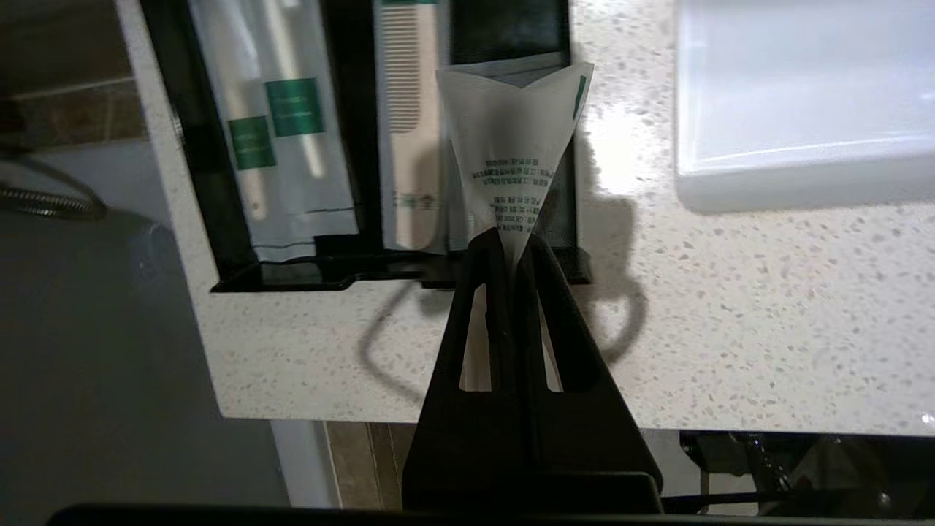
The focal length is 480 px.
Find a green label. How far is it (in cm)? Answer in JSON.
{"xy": [290, 93], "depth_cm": 25.4}
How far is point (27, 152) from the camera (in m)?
0.608
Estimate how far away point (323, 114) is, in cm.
25.7
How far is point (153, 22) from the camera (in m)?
0.236
